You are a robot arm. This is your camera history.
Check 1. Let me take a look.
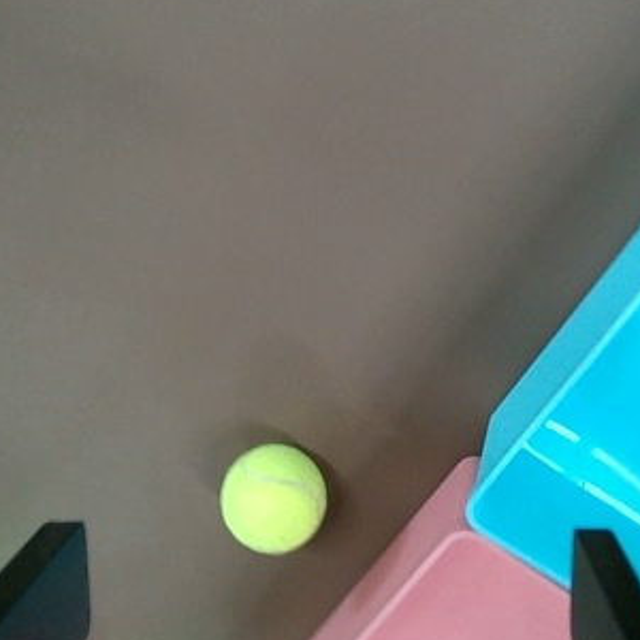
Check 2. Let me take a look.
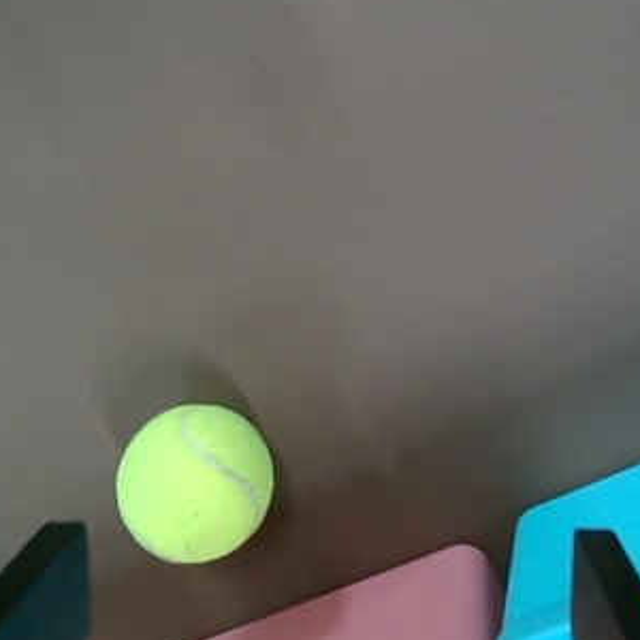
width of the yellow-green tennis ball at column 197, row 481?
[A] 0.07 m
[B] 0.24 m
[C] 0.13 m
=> A
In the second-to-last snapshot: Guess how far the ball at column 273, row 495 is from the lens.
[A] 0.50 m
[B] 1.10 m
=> A
